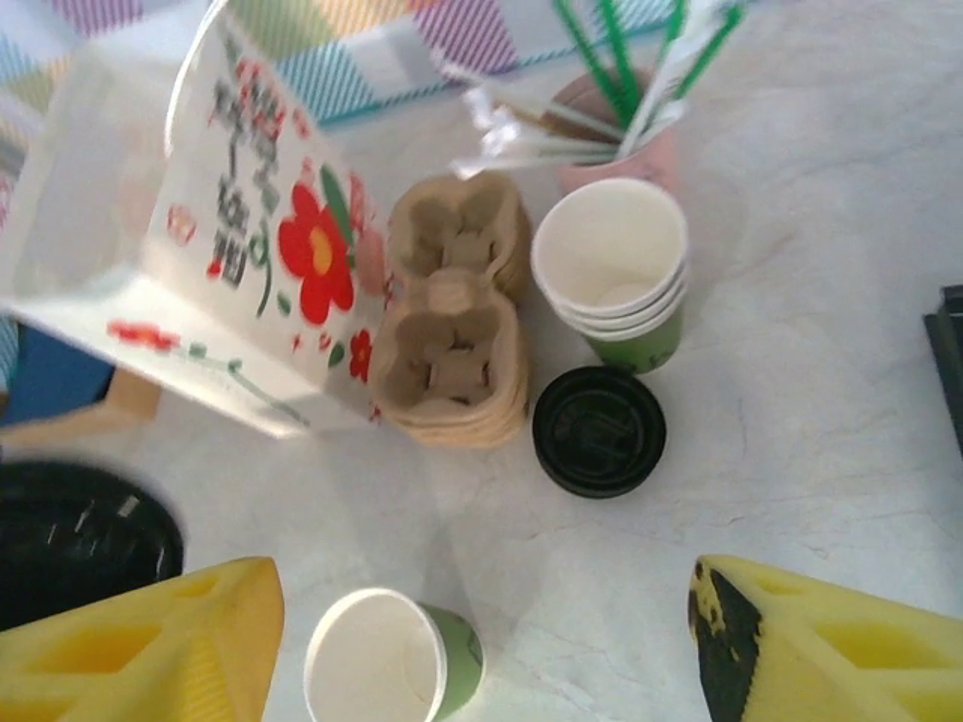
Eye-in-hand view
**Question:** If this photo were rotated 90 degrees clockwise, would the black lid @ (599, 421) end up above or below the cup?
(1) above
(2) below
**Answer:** 2

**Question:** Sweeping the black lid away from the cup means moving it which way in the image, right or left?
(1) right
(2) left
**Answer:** 1

